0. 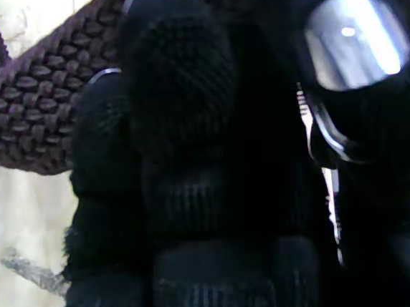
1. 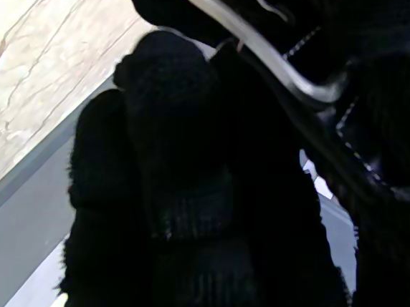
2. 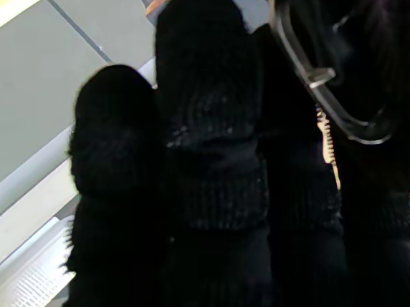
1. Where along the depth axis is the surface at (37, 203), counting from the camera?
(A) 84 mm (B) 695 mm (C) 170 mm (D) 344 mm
(D)
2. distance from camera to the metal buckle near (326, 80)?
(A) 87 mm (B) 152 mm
(A)
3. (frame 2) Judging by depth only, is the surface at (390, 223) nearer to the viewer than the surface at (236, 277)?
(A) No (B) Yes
(A)
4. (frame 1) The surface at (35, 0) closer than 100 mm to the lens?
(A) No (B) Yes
(A)
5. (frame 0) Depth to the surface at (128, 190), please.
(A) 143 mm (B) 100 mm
(B)
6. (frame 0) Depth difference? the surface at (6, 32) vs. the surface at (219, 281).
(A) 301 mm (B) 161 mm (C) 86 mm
(B)
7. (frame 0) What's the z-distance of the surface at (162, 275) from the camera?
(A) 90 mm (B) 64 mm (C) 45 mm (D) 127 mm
(A)
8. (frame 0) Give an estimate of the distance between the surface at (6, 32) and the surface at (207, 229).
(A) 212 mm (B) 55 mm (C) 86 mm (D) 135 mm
(A)
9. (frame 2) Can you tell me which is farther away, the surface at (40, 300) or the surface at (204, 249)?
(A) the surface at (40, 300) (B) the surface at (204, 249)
(A)
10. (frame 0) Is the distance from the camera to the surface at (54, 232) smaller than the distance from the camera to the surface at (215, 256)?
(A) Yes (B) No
(B)
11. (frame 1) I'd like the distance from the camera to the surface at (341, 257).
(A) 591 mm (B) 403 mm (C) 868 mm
(B)
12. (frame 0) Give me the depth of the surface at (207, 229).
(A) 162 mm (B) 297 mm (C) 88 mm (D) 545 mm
(C)
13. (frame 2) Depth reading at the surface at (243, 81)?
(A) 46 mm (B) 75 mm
(B)
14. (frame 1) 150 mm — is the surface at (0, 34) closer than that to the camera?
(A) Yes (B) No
(B)
